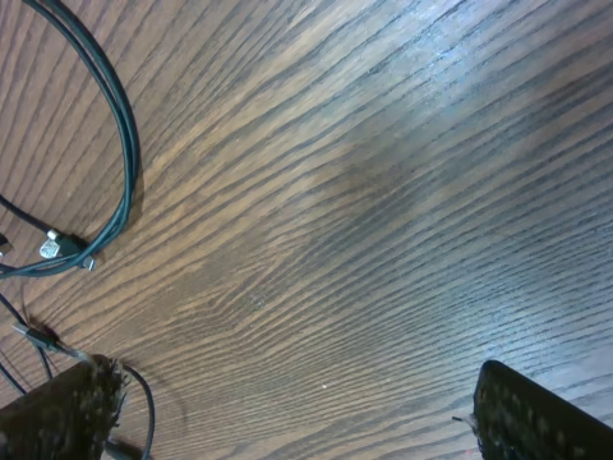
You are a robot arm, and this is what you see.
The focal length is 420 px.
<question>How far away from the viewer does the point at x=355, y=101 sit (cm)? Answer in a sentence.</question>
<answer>Seen from the camera, the point at x=355, y=101 lies at a depth of 15.1 cm.</answer>
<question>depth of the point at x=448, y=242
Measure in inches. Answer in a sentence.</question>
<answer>The point at x=448, y=242 sits 6.2 in from the camera.</answer>
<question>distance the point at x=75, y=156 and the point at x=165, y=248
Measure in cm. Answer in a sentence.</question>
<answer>From the point at x=75, y=156 to the point at x=165, y=248 it is 6.9 cm.</answer>
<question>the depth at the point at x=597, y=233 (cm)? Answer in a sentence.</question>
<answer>The point at x=597, y=233 appears at a camera distance of 13.7 cm.</answer>
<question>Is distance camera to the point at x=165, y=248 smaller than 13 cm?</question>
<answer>nope</answer>
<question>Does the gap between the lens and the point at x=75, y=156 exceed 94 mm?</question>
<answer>yep</answer>
